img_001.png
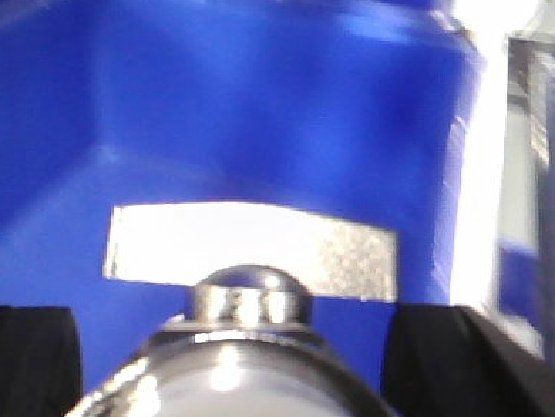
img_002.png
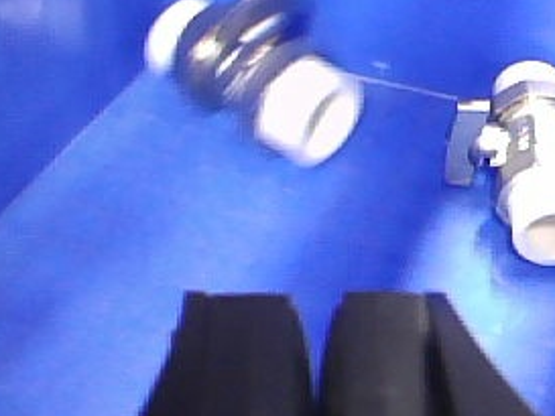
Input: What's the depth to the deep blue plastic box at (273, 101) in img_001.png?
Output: 0.564 meters, roughly.
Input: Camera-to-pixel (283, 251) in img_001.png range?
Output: 0.171 meters from the camera.
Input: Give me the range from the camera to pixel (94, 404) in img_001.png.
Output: 0.098 meters or so.
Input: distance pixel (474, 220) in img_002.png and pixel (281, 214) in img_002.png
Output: Estimated: 0.083 meters.
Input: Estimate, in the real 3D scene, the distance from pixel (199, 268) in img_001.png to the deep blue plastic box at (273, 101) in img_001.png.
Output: Around 0.405 meters, point to point.
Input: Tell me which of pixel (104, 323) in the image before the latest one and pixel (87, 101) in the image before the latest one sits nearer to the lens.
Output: The closer one is pixel (104, 323) in the image before the latest one.
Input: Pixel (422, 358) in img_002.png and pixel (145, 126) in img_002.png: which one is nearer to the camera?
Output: That would be pixel (422, 358) in img_002.png.
